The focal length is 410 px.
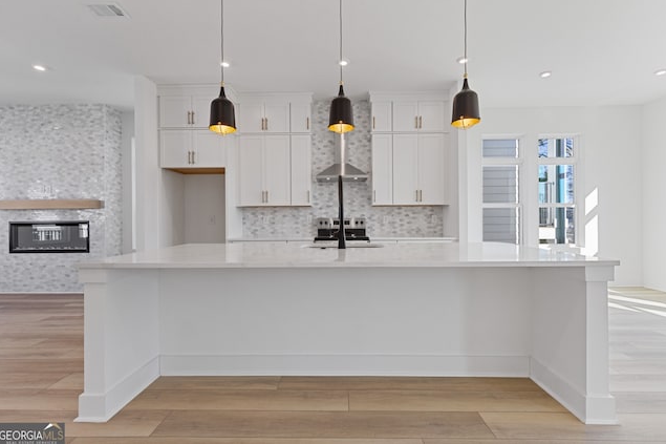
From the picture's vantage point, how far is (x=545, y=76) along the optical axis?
4598 millimetres

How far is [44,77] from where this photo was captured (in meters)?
4.62

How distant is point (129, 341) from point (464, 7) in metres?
3.23

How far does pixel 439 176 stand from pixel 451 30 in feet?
6.56

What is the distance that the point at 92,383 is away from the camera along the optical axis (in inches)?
80.5

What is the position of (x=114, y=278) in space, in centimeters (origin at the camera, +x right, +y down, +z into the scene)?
(-113, 29, 212)

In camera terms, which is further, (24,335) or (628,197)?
(628,197)

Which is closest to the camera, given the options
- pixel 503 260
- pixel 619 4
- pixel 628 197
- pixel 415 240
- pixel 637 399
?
pixel 503 260

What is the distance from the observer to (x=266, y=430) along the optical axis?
1.94m

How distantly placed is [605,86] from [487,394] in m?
4.48

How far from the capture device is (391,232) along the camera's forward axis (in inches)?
219

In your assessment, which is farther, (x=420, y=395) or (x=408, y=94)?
(x=408, y=94)

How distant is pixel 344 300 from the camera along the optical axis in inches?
101

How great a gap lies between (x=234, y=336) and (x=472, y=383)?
58.6 inches

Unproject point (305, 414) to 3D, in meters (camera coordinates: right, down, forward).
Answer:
(-0.14, 0.98, 2.10)

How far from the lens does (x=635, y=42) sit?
374 centimetres

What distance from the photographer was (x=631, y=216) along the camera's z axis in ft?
19.4

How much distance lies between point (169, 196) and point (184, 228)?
0.68 meters

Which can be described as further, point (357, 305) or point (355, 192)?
point (355, 192)

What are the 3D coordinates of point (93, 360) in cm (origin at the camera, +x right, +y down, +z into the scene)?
(-119, 69, 204)

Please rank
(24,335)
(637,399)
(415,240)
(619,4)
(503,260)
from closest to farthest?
1. (503,260)
2. (637,399)
3. (619,4)
4. (24,335)
5. (415,240)

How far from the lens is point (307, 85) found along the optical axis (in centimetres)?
489

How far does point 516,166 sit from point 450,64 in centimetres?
255
